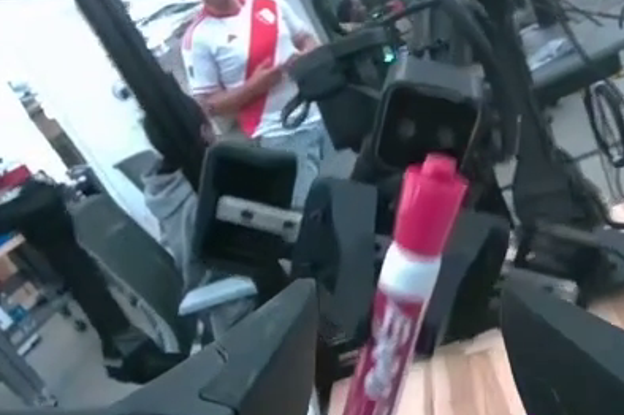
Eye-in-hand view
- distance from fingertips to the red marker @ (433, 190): 4.9 cm
